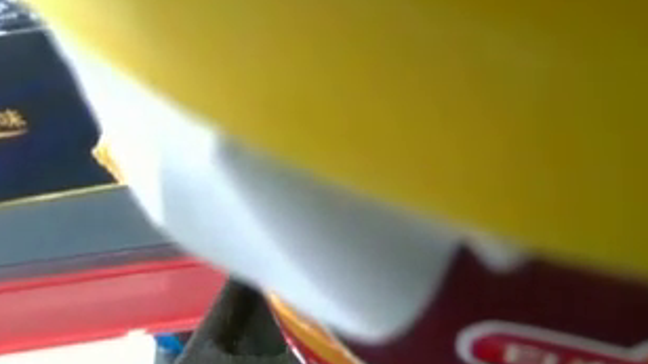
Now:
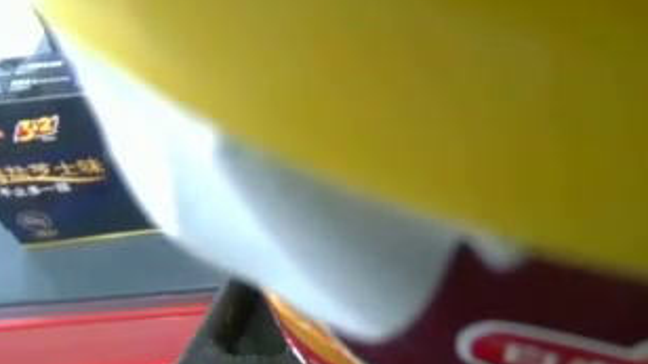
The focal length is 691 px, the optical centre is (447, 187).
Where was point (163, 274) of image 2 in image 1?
[100, 234]
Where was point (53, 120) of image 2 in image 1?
out of view
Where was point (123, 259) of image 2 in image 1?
[57, 221]
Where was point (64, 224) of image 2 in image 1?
out of view
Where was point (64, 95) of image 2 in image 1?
out of view
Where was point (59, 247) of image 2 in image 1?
out of view
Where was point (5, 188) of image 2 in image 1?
out of view
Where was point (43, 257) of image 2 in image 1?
out of view
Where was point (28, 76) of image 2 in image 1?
out of view
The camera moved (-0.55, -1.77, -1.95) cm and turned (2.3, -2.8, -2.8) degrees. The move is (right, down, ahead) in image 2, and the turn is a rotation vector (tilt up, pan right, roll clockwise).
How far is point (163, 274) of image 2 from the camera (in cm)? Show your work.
Same point in image 1: (100, 234)
Lens distortion: small
With the camera's turn undone = (100, 234) rotated by (-2.3, 2.8, 2.8) degrees = (138, 245)
Parallax in y = 245 - 274 = -29 px
Pixels from centre = 245 - 187 = 58 px
Depth = (focal length × move down - pixels from centre × move ahead) / parallax = (691 × (-1.77) - 58 × (-1.95)) / (-29) = (-1223.07 - (-113.1)) / (-29) = -1109.97 / (-29) = 38.3 cm
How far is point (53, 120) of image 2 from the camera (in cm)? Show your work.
Same point in image 1: out of view, so can't triangulate
Estimated depth ≈ 33.0 cm
